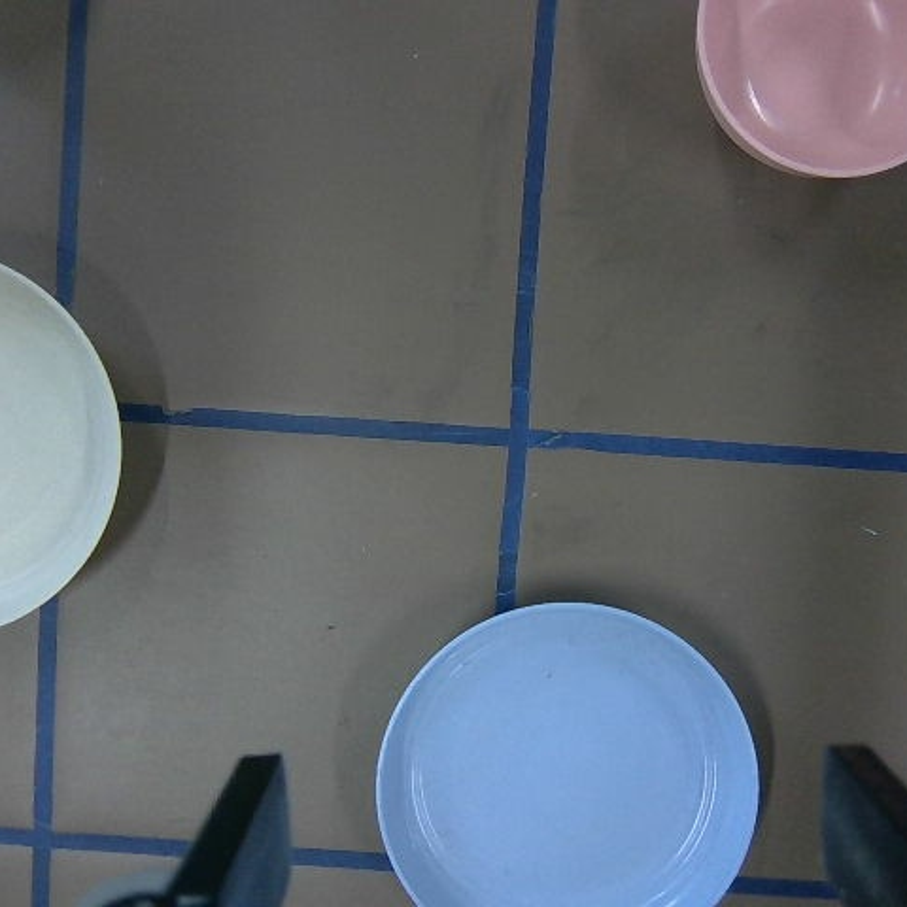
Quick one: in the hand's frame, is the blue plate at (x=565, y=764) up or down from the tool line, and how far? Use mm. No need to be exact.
It's 146 millimetres down in the gripper's frame.

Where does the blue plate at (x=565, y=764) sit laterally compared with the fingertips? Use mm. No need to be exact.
For the blue plate at (x=565, y=764): 31 millimetres right.

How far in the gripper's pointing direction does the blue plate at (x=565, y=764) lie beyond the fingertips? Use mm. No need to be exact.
The blue plate at (x=565, y=764): 312 millimetres.

